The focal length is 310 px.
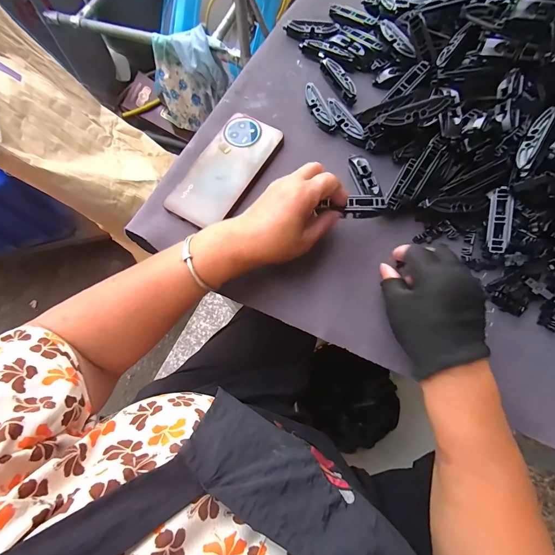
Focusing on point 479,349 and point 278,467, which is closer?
point 278,467

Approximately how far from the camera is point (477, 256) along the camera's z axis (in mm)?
341

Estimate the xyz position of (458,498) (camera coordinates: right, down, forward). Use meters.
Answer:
(0.139, 0.171, 0.234)

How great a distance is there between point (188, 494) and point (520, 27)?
1.767 ft

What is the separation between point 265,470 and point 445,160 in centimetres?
36.4

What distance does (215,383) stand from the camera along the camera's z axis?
41.6 centimetres

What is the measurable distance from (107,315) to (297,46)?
1.475 feet

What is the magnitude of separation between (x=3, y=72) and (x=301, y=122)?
0.563 meters

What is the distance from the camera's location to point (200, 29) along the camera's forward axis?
2.405ft

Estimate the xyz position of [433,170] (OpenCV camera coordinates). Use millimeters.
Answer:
(176, -121, 348)

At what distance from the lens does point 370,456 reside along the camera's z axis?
68.0 cm

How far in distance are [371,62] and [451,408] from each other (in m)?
0.438

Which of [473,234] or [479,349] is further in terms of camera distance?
[473,234]

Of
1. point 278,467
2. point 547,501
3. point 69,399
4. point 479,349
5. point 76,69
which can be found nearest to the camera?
point 69,399

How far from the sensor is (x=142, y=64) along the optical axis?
1277 millimetres

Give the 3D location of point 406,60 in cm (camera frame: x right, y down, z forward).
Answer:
(17.3, -29.0, 41.5)

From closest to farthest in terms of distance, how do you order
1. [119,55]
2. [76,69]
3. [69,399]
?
[69,399], [76,69], [119,55]

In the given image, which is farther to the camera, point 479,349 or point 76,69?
point 76,69

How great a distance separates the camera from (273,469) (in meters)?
0.229

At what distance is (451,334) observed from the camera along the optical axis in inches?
9.88

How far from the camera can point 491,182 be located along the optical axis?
1.141ft

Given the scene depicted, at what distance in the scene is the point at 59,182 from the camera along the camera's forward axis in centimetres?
51.0

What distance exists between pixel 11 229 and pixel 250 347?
0.771 m
